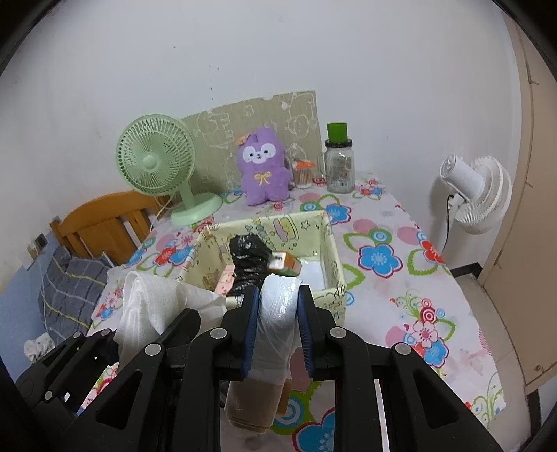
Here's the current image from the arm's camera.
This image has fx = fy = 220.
Query: Is the purple plush animal more than 20 cm wide? Answer yes or no.
Result: no
Query: Compared to the purple plush animal, is the white cloth at <153, 300> more to the left or to the right in this photo?
Result: left
Query: Along the camera's depth axis, is the purple plush animal closer or farther than the white cloth at <153, 300>?
Result: farther
Query: Which way, up or down in the image, would the white cloth at <153, 300> have to slide to end up at the purple plush animal?
Result: up
